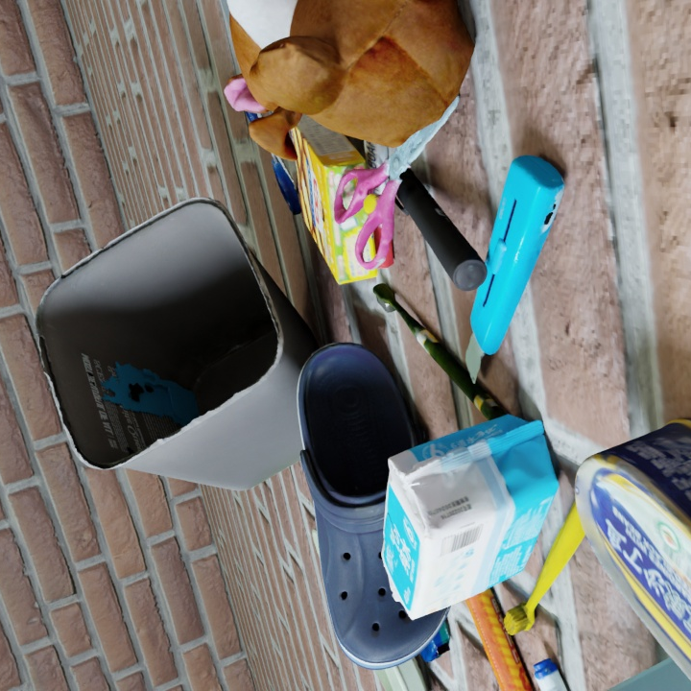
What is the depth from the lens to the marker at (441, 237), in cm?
51.6
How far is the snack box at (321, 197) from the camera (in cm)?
64.9
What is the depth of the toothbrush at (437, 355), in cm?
60.8
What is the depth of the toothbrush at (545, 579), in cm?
53.4
